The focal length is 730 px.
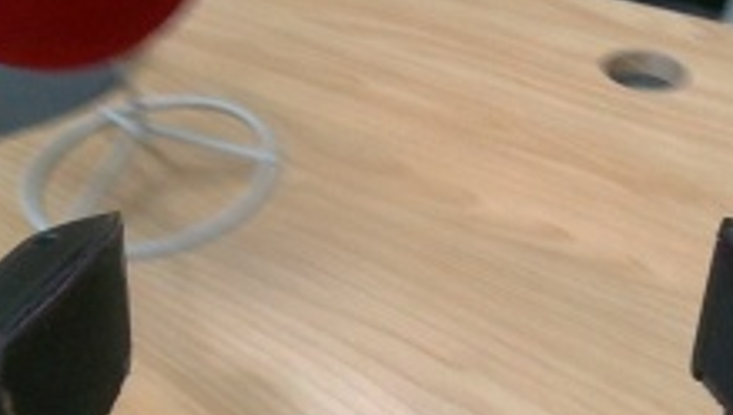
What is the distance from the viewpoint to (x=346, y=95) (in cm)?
45.1

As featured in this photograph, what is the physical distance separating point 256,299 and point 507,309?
0.111 meters

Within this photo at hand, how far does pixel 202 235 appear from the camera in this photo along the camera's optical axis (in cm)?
35.5

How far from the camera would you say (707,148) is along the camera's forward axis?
0.395 m

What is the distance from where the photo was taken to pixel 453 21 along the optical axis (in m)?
0.518

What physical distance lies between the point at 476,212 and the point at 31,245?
0.295 metres

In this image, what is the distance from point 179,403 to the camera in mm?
285

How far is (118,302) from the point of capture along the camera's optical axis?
0.293 feet

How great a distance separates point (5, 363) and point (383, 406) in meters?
0.230

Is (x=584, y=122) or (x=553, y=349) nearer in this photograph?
(x=553, y=349)

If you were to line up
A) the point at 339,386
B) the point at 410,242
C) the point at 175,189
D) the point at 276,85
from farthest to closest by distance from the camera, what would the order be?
the point at 276,85 > the point at 175,189 > the point at 410,242 > the point at 339,386

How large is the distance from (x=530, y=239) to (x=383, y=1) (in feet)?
0.887

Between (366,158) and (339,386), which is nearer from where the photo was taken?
(339,386)

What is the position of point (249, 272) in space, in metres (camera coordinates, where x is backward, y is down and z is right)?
(-0.337, 0.031, -0.055)

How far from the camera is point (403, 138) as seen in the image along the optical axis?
1.356ft

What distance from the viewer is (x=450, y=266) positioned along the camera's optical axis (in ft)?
1.103

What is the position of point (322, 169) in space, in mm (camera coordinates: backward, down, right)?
(-395, -21, -24)

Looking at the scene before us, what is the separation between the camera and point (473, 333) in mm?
305

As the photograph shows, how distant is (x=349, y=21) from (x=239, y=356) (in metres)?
0.301

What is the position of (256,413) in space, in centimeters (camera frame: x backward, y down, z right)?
(-28.0, 8.0, -4.3)

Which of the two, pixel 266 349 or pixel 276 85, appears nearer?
pixel 266 349

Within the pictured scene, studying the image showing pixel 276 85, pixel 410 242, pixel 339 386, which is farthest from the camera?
pixel 276 85

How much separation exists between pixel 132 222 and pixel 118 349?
293 millimetres
